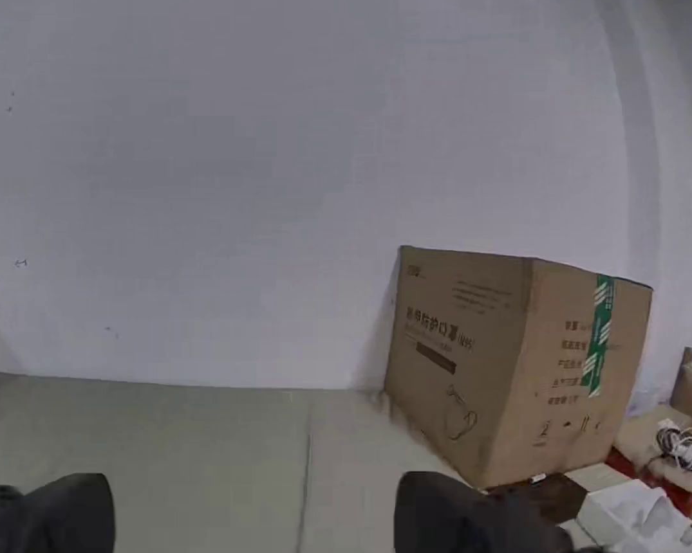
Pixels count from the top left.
I want to know how far the point at column 5, row 231 is from the camera. Measure in centimeters. Answer in JSON.
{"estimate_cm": 81.7}

camera to the point at column 178, row 343 distance pls
Measure in centimeters. Answer in JSON.
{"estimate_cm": 103.2}

Need depth of the point at column 537, row 151 from the camera. Measure in centimeters. Answer in JSON.
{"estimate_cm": 132.8}

Depth to the point at column 143, row 117, please. Measure in centimeters. Answer in JSON.
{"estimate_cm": 94.4}

Identify whichever of the point at column 514, row 234 and the point at column 327, row 172 lies farther from the camera. Answer in JSON.
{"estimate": "point at column 514, row 234"}

